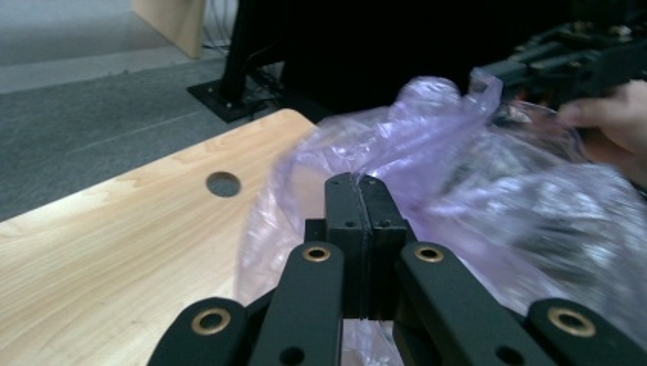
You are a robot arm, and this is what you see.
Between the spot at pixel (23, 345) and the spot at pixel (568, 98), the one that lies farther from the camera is the spot at pixel (23, 345).
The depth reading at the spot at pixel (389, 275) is 8.0 cm.
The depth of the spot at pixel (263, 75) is 170.9 cm.
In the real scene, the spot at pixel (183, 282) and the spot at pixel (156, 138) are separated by 120.2 cm, point to point.
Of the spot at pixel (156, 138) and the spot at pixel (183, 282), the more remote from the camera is the spot at pixel (156, 138).
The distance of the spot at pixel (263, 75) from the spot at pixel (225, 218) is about 142.2 cm.
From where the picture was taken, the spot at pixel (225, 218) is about 43.5 cm away.
